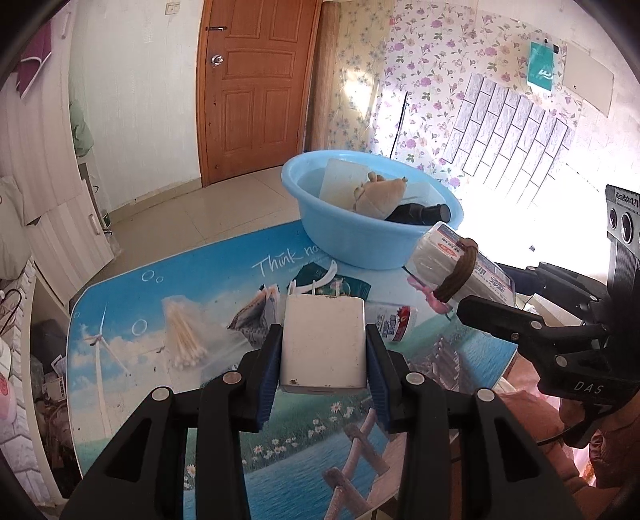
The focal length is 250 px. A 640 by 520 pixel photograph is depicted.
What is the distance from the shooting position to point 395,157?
1431 millimetres

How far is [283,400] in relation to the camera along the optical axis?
184mm

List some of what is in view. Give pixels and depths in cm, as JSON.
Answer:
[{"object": "blue basin", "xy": [360, 244], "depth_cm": 27.1}, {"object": "table", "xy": [131, 304], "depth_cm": 22.6}, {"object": "white charger", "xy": [323, 348], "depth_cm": 10.4}]

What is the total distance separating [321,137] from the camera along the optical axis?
172.5 cm

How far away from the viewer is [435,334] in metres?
0.250

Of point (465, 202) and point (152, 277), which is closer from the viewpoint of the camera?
point (152, 277)

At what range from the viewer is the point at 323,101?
5.003ft

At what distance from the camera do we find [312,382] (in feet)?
0.311

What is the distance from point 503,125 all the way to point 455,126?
0.940 feet

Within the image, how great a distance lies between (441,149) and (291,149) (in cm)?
117.1

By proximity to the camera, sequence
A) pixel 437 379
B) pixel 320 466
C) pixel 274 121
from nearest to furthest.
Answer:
pixel 320 466, pixel 437 379, pixel 274 121

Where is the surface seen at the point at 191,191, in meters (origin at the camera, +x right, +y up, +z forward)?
(-0.885, 0.521, 1.456)

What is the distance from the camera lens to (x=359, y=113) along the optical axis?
1.457m

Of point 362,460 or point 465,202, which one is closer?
point 362,460

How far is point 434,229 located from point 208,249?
283 mm

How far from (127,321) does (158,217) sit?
1312 millimetres

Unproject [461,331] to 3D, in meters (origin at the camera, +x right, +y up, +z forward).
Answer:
(0.169, -0.076, 0.255)

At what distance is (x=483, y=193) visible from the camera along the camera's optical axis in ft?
3.621
